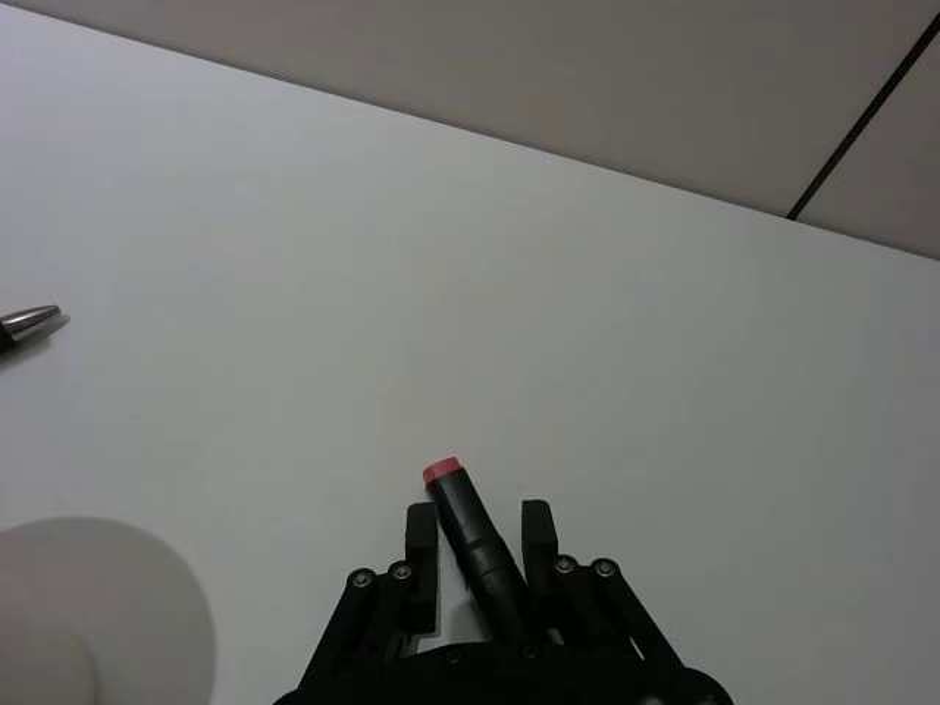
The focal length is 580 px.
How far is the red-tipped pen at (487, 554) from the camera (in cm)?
16.4
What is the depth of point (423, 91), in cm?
29.8
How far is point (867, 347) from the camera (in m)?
0.239
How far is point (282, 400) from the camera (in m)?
0.212
